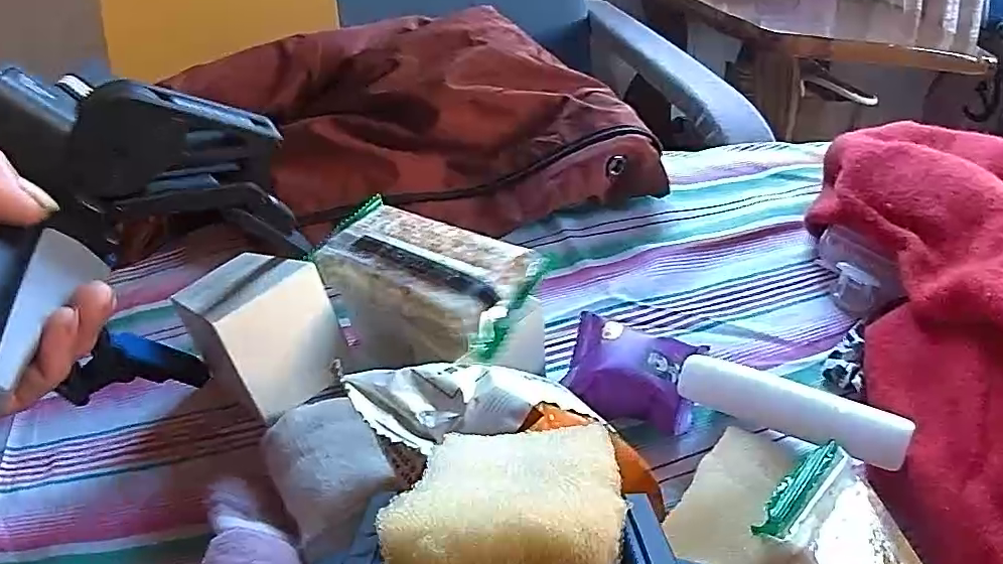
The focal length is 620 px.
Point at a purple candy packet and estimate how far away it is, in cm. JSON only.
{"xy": [623, 374], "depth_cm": 26.2}
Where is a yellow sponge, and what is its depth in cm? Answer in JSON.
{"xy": [500, 552], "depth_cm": 9.2}
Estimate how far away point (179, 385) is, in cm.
29.9
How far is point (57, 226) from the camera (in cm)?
16.6
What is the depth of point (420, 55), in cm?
36.8
